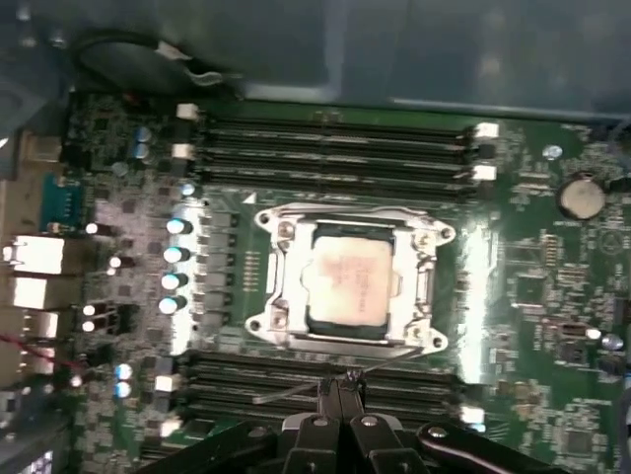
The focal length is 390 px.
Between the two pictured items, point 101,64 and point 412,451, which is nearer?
point 412,451

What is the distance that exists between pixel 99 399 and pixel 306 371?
0.375 ft

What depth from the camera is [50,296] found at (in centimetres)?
19.0

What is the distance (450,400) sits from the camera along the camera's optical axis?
195 millimetres

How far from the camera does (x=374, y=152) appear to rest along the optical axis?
0.674 feet

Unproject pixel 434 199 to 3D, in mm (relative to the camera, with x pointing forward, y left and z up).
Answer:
(204, -63, 22)

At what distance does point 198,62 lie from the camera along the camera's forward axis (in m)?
0.182

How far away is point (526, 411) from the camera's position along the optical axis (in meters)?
0.199

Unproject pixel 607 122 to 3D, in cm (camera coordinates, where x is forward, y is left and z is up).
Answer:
(20.0, -15.2, 6.2)

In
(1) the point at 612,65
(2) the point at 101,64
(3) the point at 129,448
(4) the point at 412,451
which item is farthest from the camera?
(3) the point at 129,448

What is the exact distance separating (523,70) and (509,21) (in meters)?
0.038

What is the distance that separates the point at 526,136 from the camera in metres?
0.205

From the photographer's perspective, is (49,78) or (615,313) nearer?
(49,78)

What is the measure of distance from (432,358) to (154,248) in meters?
0.159

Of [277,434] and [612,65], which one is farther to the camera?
[612,65]

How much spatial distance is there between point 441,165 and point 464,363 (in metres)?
0.104

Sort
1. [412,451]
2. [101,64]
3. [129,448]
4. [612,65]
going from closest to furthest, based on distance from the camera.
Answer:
[412,451] < [612,65] < [101,64] < [129,448]

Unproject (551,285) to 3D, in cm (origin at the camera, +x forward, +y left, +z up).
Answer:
(20.2, -12.3, -2.3)

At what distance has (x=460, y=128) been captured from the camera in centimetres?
20.4

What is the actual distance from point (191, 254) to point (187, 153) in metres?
0.053

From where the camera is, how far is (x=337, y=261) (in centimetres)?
19.9

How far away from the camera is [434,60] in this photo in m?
0.160

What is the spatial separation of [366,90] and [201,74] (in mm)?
81
